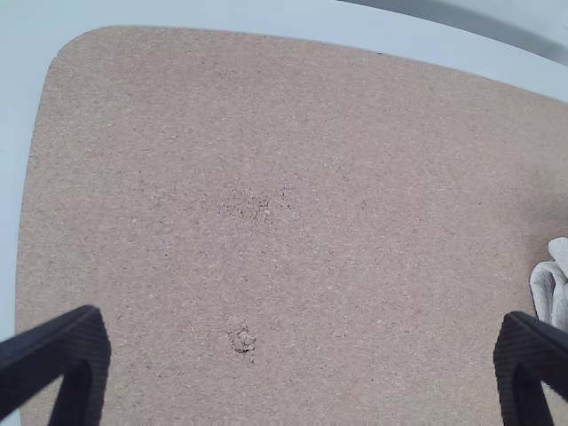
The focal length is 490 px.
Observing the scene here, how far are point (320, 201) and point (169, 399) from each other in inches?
5.30

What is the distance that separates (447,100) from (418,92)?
0.080 ft

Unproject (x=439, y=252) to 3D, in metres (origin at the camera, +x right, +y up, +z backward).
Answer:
(0.080, -0.018, -0.286)

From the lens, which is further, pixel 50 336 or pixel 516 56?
pixel 516 56

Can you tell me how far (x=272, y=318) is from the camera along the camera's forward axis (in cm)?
24.3

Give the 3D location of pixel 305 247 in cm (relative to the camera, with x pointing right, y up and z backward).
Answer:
(0.0, -1.3, -26.0)

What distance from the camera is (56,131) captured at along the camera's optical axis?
0.769 feet

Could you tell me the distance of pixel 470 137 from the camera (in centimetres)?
32.4

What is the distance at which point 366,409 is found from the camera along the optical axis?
24.3cm

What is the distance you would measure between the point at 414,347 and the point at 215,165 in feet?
0.49

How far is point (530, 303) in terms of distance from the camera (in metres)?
0.30

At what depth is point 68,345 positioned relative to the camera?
0.08 m

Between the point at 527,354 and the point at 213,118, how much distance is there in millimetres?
223

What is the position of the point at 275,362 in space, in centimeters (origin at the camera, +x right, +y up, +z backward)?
(-1.5, -7.0, -23.6)

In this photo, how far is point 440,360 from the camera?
0.27m

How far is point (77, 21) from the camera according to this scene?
259mm

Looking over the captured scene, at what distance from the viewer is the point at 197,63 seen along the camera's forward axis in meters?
0.28

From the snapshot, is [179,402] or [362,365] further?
[362,365]

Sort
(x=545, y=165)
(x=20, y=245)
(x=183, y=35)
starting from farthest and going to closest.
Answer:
(x=545, y=165), (x=183, y=35), (x=20, y=245)

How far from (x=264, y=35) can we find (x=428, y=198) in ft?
0.48

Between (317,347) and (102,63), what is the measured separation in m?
0.20

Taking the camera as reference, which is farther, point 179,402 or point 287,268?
point 287,268

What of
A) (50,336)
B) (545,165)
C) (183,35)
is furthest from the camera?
(545,165)
